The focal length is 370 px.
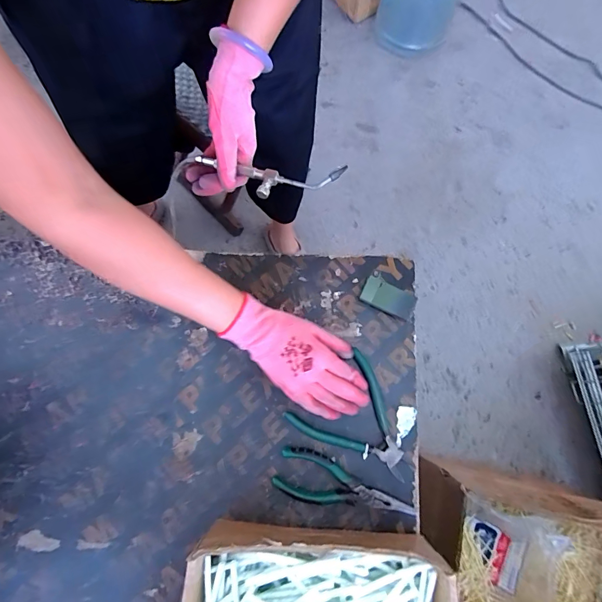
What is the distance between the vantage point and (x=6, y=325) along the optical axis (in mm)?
472

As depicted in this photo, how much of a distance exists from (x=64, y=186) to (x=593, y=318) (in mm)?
1278

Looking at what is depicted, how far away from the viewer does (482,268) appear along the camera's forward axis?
3.564 ft

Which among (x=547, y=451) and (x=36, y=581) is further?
(x=547, y=451)

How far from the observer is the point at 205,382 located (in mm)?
455

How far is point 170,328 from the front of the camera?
0.470m

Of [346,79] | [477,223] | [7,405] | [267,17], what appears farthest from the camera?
[346,79]

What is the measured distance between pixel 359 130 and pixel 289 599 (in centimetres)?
120.6

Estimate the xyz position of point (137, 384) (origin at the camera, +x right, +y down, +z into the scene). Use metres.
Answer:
(-0.202, 0.104, 0.453)

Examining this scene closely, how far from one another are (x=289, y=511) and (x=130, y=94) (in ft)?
1.993

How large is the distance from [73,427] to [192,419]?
0.473 feet

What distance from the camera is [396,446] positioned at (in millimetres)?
422

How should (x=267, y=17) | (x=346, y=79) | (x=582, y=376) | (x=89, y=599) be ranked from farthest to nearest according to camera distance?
(x=346, y=79) → (x=582, y=376) → (x=89, y=599) → (x=267, y=17)

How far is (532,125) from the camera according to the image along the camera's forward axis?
120.6 centimetres

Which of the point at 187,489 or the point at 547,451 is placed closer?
the point at 187,489

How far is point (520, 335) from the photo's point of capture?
1034 mm

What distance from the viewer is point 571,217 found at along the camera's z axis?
112.9 centimetres

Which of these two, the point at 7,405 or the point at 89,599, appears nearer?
the point at 89,599

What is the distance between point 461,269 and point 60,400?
1021 millimetres

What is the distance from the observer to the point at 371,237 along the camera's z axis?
3.603 ft

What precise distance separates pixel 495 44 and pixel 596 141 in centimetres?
47.7

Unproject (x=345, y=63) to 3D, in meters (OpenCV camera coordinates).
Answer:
(0.153, -0.816, 1.259)

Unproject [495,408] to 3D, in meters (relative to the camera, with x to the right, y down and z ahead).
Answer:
(0.522, 0.289, 0.985)
